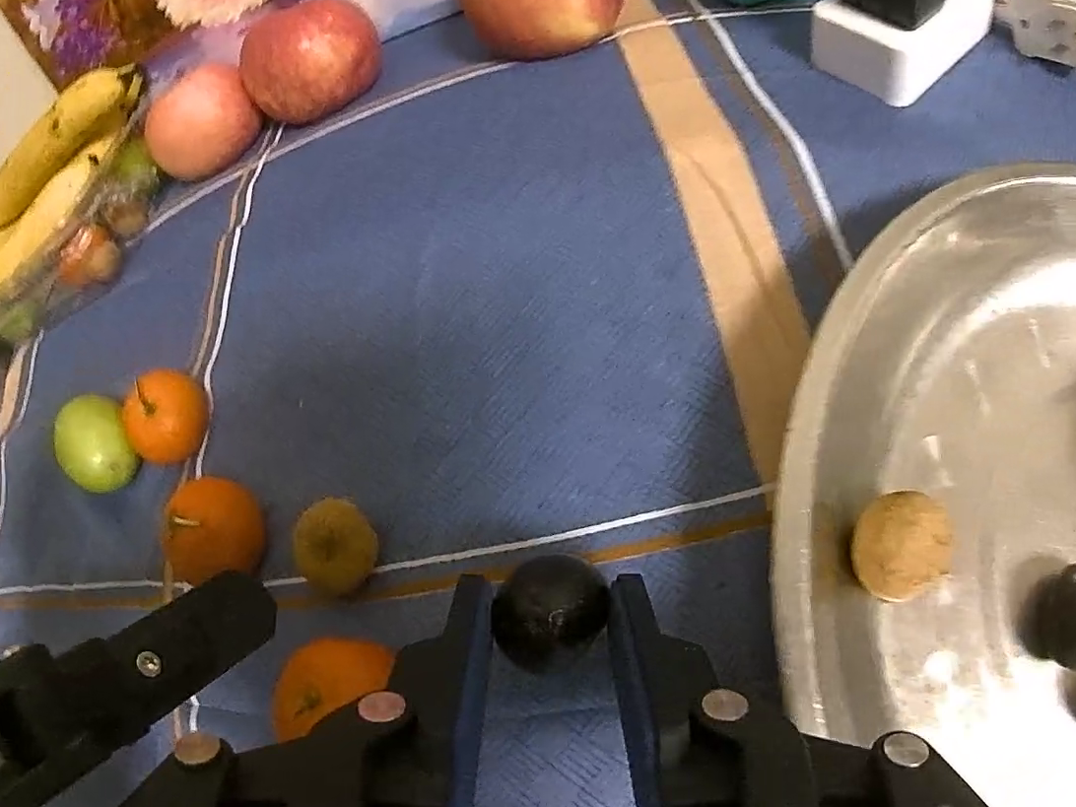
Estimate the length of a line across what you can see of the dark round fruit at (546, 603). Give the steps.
Real span ≈ 2.1 cm
Endpoints: (524, 562), (571, 650)
Span in the image = √((571 − 524)² + (650 − 562)²) = 100 px
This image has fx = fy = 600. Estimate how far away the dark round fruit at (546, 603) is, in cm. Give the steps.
Distance from the camera = focal length × real span ÷ span in the image = 600 × 2.1 ÷ 100 = 12.6 cm
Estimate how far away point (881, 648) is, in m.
0.121
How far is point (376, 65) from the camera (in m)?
0.272
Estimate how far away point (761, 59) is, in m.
0.210
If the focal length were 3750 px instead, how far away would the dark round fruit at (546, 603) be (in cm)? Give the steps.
Distance from the camera = focal length × real span ÷ span in the image = 3750 × 2.1 ÷ 100 = 78.8 cm
